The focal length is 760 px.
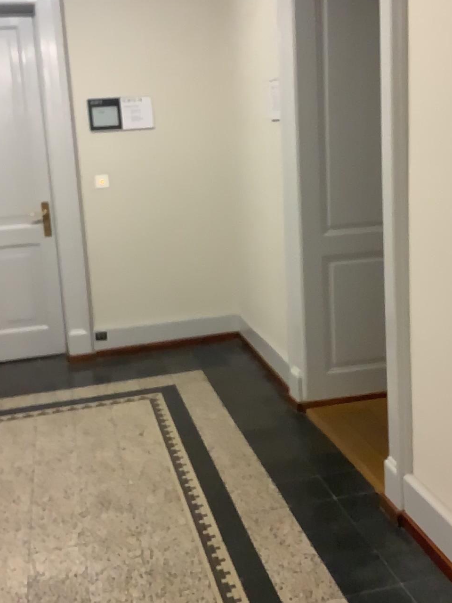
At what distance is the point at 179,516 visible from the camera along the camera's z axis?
10.0ft

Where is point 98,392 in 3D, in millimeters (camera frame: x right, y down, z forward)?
(-749, 531, 4506)

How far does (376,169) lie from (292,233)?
539mm

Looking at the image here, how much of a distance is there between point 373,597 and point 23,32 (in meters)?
4.00

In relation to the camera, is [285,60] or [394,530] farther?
[285,60]

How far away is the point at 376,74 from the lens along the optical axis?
12.0ft

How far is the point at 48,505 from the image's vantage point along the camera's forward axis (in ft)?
10.5

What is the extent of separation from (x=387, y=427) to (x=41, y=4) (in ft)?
11.3

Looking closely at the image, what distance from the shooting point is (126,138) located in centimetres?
493

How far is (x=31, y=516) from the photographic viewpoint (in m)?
3.12

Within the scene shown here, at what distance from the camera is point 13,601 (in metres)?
2.60

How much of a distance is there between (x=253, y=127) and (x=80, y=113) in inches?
46.8

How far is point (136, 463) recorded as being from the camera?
3549 mm

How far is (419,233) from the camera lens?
102 inches

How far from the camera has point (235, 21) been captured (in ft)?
15.0

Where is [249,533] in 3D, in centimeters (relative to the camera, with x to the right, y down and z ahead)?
(9, 86, 288)

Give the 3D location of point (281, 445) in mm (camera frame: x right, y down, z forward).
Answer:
(265, 680, 3645)

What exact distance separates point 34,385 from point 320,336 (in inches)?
72.3

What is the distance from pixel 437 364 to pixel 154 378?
2447 millimetres
